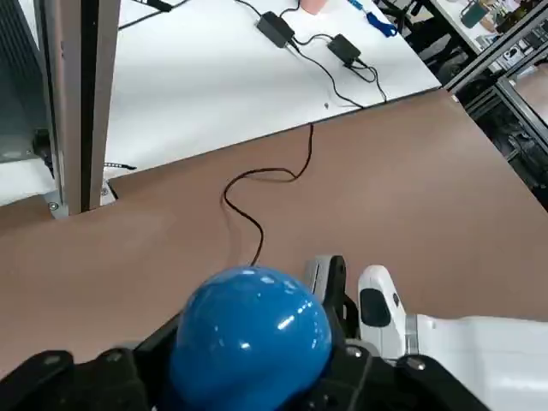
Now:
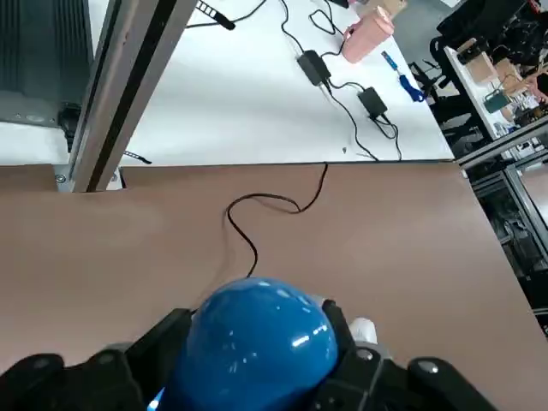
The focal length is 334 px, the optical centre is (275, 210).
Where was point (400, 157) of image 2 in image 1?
[385, 99]
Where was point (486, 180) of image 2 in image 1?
[480, 99]
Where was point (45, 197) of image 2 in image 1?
[44, 227]
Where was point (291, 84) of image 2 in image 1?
[255, 52]
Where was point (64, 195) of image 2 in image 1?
[61, 221]
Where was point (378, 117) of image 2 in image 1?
[354, 63]
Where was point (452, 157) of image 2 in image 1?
[439, 85]
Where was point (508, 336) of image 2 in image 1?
[530, 248]
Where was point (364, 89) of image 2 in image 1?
[332, 38]
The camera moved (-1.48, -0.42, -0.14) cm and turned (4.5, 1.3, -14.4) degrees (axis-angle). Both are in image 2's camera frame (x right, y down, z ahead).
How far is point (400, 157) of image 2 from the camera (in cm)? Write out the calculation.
Same point in image 1: (385, 99)
Lens distortion: small
Without the rotation = (385, 99) rotated by (-4.5, -1.3, 14.4) degrees = (395, 157)
Parallax in x = 395 - 400 = -5 px, too small to triangulate
Estimated depth ~ 96.4 cm
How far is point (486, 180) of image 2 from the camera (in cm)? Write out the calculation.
Same point in image 1: (480, 99)
Lens distortion: small
Without the rotation = (480, 99) rotated by (-4.5, -1.3, 14.4) degrees = (484, 180)
Parallax in x = 484 - 486 = -2 px, too small to triangulate
Estimated depth ~ 168.6 cm
